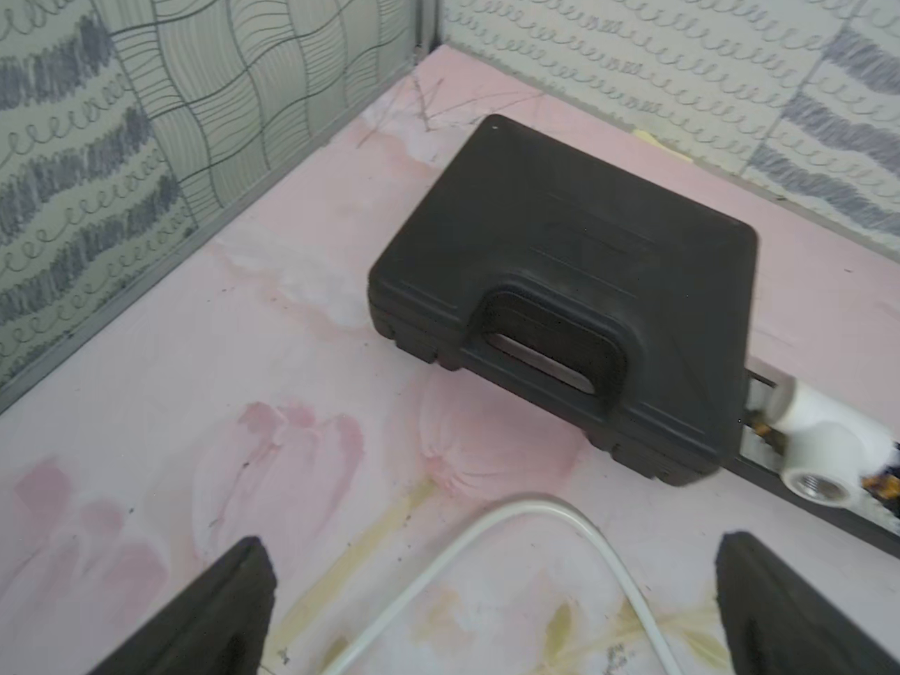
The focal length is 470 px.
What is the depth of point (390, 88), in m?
0.472
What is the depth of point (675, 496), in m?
0.296
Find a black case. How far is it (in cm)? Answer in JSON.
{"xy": [567, 266], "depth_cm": 29.8}
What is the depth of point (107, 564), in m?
0.238
